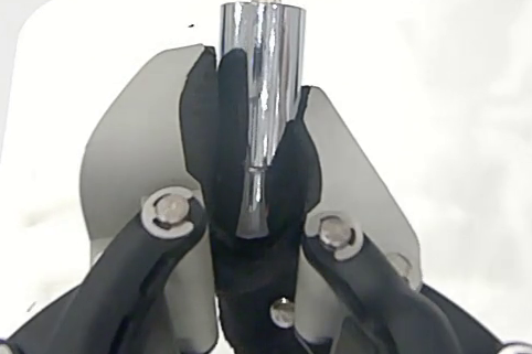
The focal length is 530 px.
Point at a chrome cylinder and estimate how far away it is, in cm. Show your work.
Location: (267, 32)
Edges: (253, 237), (263, 3)
Apparent size = √((263 - 253)² + (237 - 3)²) = 234 px
Actual size ≈ 5.0 cm
Distance = focal length · actual size / apparent size = 530 · 5.0 / 234 = 11.3 cm
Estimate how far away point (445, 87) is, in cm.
44.5
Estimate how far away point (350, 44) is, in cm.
50.3
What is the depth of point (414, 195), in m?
0.40
